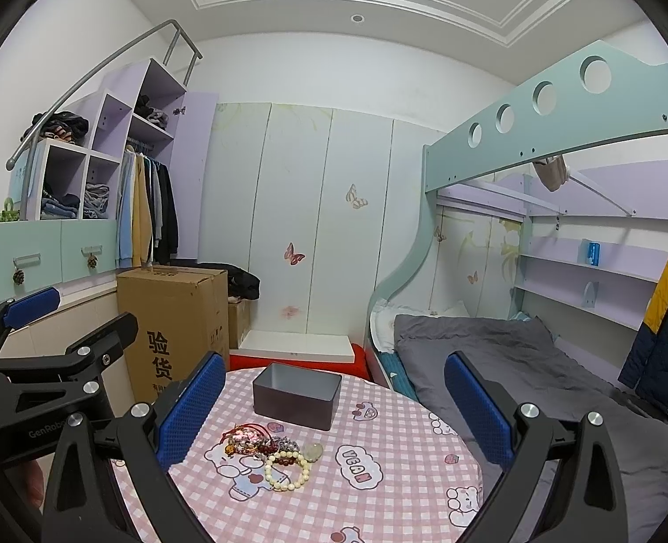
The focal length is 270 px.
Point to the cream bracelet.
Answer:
(289, 471)

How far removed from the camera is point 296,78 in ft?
4.848

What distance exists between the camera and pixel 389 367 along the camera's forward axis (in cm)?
123.9

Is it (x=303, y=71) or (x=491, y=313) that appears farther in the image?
(x=491, y=313)

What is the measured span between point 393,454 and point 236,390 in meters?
0.327

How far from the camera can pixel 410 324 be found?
1433mm

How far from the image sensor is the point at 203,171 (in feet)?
4.804

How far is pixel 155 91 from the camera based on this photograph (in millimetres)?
1191

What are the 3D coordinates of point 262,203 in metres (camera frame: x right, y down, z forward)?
(-0.429, -0.411, 1.572)

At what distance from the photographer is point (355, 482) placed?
11.52 inches

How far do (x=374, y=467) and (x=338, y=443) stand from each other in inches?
2.95

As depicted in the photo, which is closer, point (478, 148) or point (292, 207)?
point (478, 148)

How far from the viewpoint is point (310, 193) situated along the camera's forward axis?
1.586 metres

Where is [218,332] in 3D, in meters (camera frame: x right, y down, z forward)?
(-0.504, 0.264, 1.090)

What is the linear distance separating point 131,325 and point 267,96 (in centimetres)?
183.2

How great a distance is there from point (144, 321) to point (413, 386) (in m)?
1.153

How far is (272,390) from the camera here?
41.6cm

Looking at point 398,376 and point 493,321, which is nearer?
point 398,376
